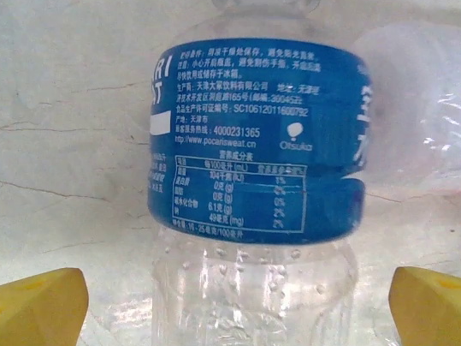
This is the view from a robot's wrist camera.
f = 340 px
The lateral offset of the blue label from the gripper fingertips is 0.005 meters to the right.
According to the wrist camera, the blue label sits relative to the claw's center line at 0.048 meters up.
